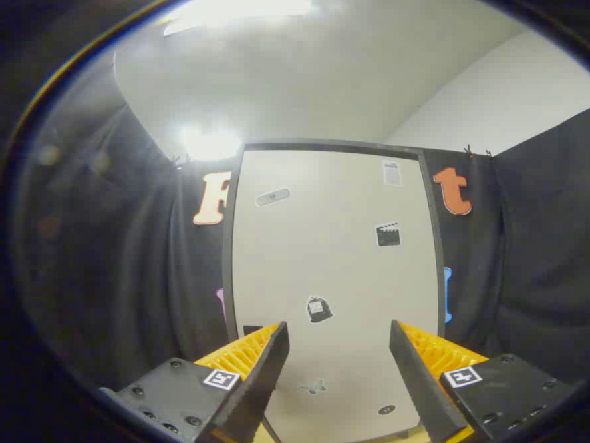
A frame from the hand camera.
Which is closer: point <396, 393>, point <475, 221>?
point <396, 393>
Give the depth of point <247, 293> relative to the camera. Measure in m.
0.291 metres
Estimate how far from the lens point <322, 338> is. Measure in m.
0.267 metres
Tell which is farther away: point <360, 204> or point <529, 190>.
point <529, 190>
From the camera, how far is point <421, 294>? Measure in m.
0.279 metres
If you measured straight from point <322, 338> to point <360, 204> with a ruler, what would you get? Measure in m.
0.240 metres
